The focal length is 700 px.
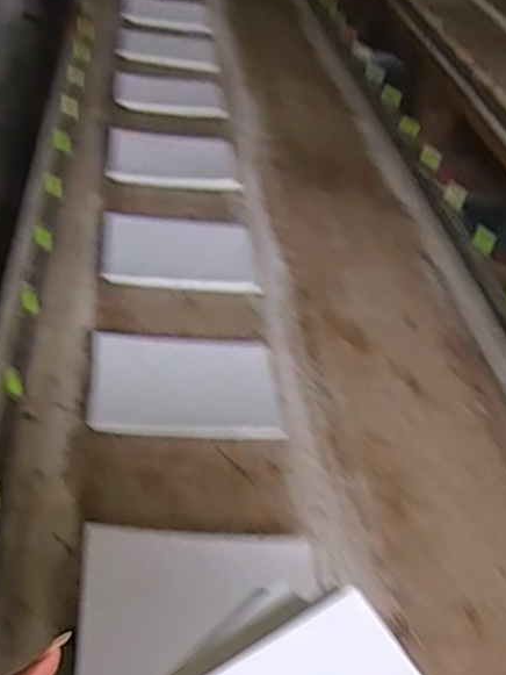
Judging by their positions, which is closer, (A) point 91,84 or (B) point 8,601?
(B) point 8,601

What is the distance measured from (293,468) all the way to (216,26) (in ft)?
5.380

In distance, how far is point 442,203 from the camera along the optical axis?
1.560m

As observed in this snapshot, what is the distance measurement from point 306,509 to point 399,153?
3.835ft

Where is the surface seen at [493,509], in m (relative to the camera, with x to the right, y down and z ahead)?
(0.325, 0.234, 0.960)

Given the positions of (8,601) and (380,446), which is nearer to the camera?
(8,601)

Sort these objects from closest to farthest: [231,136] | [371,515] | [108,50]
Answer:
[371,515], [231,136], [108,50]

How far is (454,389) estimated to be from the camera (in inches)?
45.03

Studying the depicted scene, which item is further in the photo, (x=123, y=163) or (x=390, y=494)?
(x=123, y=163)

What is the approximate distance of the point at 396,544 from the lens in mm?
895

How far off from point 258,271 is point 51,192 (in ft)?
1.348

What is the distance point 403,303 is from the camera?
1.286 m

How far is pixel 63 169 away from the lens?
135.5cm

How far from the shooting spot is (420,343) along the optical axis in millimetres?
1215

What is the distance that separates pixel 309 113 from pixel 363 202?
1.430 feet

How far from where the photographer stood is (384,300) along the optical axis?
128.4cm

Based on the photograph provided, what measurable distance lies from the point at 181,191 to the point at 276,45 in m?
0.969

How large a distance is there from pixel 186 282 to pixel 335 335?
269 millimetres

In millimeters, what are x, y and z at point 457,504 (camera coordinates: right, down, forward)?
(278, 228, 960)

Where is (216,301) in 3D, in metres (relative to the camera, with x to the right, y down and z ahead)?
(-0.062, -0.060, 1.195)

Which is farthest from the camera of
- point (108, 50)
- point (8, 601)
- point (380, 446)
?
point (108, 50)

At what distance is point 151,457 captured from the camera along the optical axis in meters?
0.914

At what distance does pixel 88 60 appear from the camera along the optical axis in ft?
5.536
